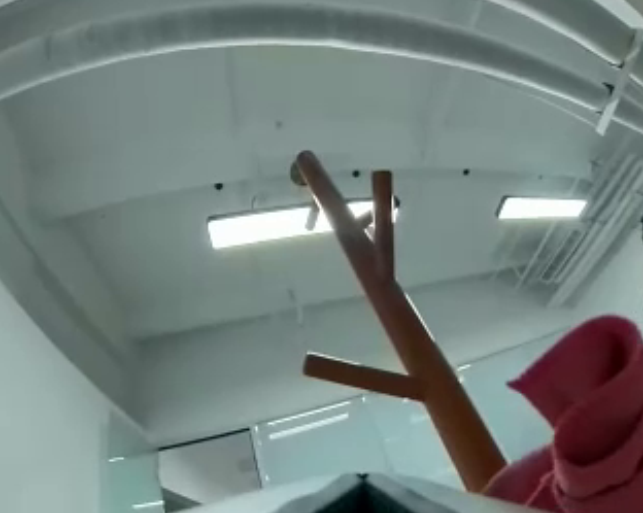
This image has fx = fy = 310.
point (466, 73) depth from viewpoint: 183 centimeters
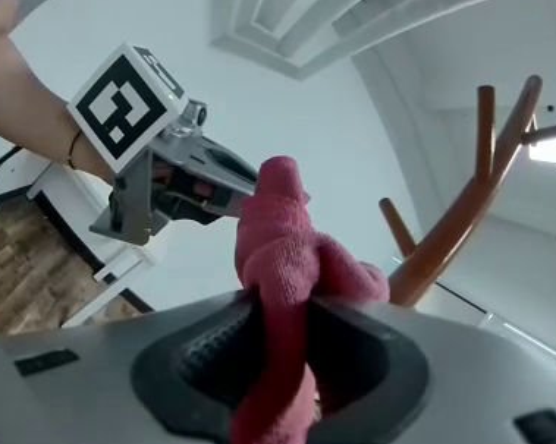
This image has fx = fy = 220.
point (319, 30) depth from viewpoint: 82 centimeters
